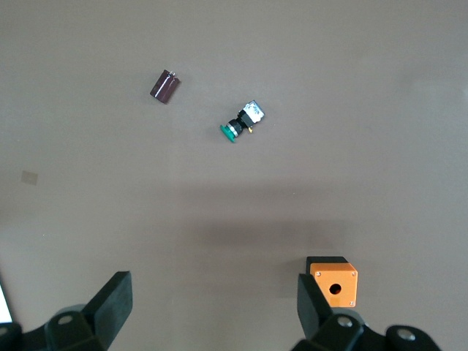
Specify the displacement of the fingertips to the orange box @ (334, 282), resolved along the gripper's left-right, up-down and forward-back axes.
right by 192 mm, then down by 170 mm, then forward by 324 mm
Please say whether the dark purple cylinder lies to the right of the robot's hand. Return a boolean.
false
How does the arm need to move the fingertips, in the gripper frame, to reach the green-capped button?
right by 24 mm, then up by 114 mm, then forward by 355 mm
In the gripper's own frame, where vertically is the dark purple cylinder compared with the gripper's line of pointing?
up by 177 mm
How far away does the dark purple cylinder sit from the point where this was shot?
496 mm
